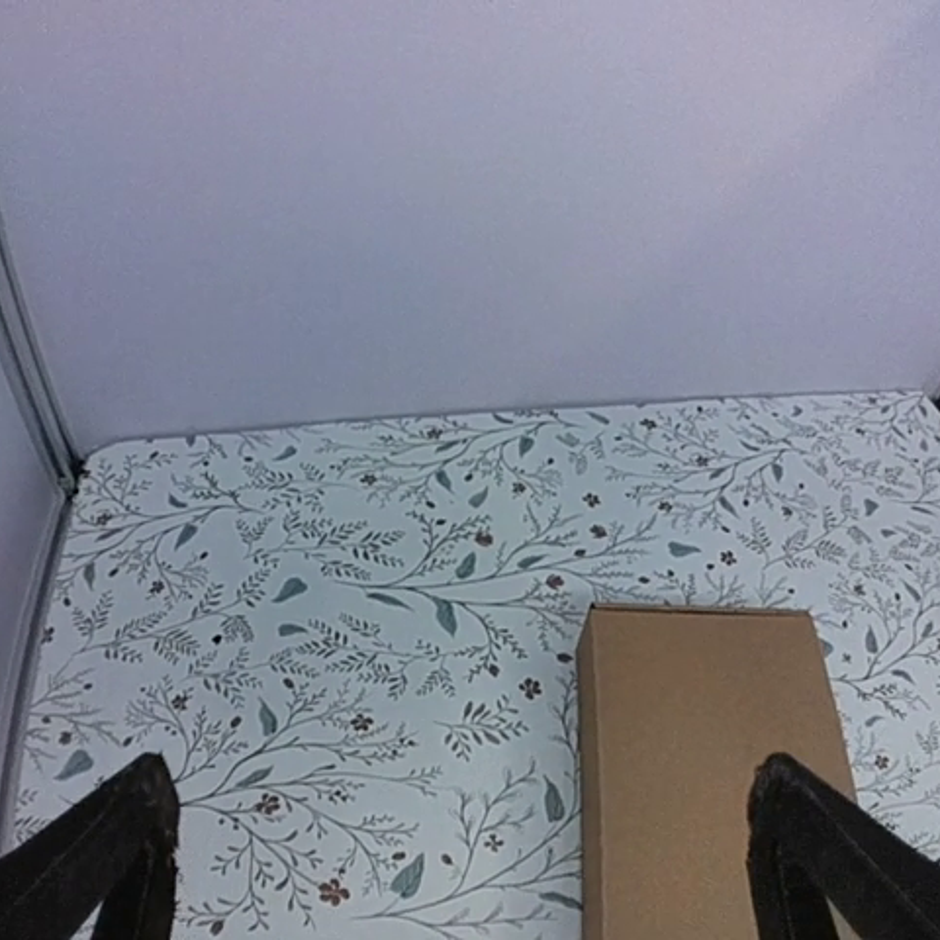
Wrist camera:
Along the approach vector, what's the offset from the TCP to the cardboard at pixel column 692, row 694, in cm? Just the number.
24.9

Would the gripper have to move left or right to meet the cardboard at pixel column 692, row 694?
right

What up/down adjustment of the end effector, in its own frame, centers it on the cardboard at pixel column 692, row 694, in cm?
23.0 down

